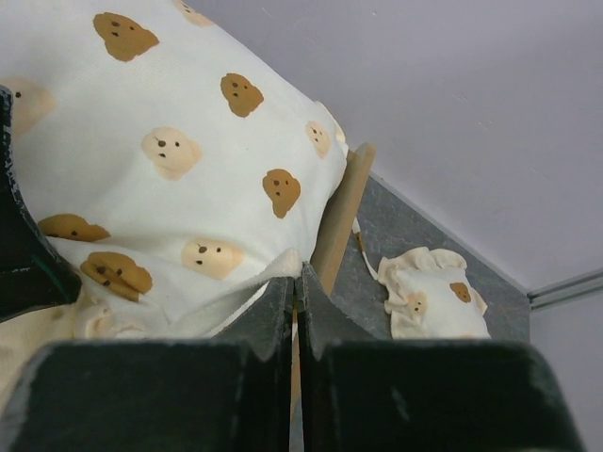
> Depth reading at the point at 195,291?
about 21.4 centimetres
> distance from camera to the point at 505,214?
about 63.9 centimetres
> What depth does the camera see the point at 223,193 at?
about 23.8 centimetres
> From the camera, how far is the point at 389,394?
about 3.1 centimetres
